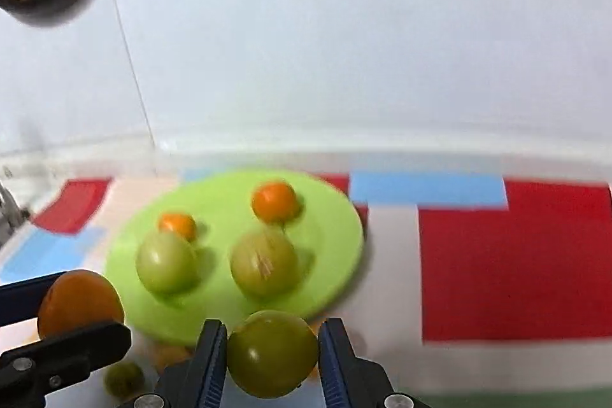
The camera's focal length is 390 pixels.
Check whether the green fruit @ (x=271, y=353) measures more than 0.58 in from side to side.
Yes

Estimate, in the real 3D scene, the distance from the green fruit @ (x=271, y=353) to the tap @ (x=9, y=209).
Best guess: 51.2 cm.

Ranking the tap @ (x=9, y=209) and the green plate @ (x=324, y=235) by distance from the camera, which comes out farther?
It would be the tap.

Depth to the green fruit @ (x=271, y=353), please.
Looks like 11.6 cm.

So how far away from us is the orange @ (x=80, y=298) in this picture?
Estimated at 14.1 cm.

